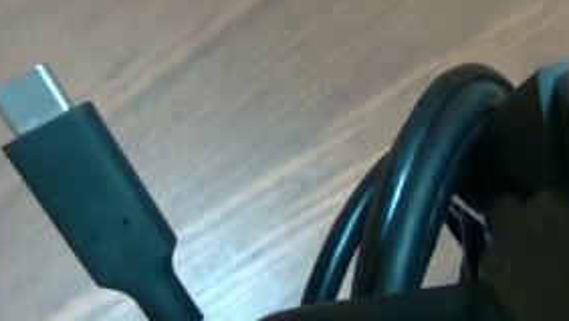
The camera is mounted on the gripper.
The actual distance between point (249, 51) and point (261, 309) is close to 7.1 in.
From where the picture was taken, point (249, 51) is about 18.4 in away.
From the lens, point (287, 289) is about 15.6 in away.
The z-distance from the camera to point (138, 91) is 17.5 in.
Seen from the camera, point (261, 309) lies at a depth of 15.4 in.
